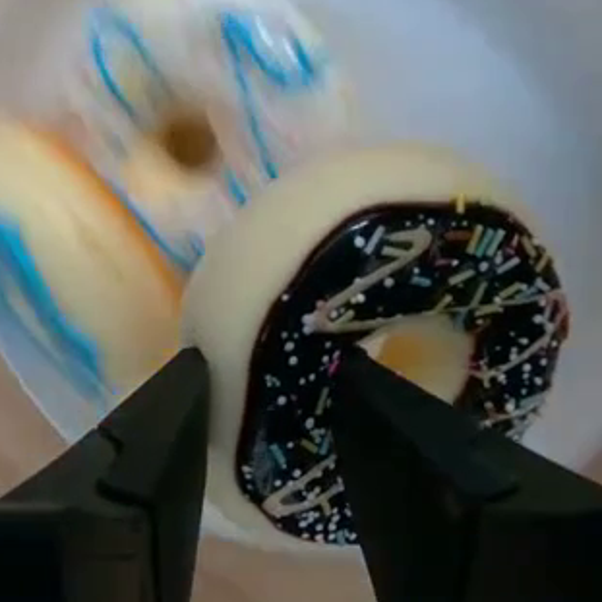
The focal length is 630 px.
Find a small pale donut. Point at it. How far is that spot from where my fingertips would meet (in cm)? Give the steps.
Where the fingertips would meet: pixel (276, 372), depth ≈ 10.9 cm
Small pale donut: pixel (202, 91), depth ≈ 15.5 cm
Forward = object depth - fingertip depth = 15.5 - 10.9 = 4.6 cm
Right of the fingertips ≈ -1.4 cm
Down from the fingertips ≈ -6.1 cm
Straight-line distance = √(forward² + right² + down²) = √(4.6² + (-1.4)² + (-6.1)²) = 7.8 cm
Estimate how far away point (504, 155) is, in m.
0.16
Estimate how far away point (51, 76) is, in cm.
19.2
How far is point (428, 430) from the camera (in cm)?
7.3
